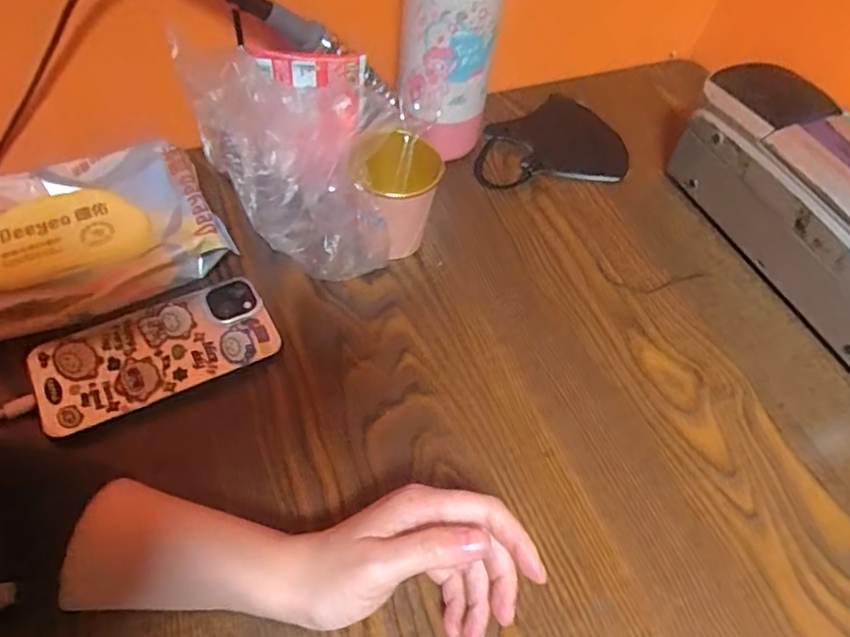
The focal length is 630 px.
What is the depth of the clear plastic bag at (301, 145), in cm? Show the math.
Opposite edges: (171, 40), (397, 257)
Physical span across the view ≈ 23.3 cm
Apparent span = √((397 - 171)² + (257 - 40)²) = 313 px
Distance from the camera = focal length × physical span / apparent span = 630 × 23.3 / 313 = 46.9 cm
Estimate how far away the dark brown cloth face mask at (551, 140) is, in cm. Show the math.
Opposite edges: (474, 162), (629, 153)
Physical span across the view ≈ 13.8 cm
Apparent span = √((629 - 474)² + (162 - 153)²) = 155 px
Distance from the camera = focal length × physical span / apparent span = 630 × 13.8 / 155 = 56.1 cm
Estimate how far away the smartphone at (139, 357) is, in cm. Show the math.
Opposite edges: (35, 397), (267, 309)
Physical span across the view ≈ 16.3 cm
Apparent span = √((267 - 35)² + (397 - 309)²) = 248 px
Distance from the camera = focal length × physical span / apparent span = 630 × 16.3 / 248 = 41.4 cm
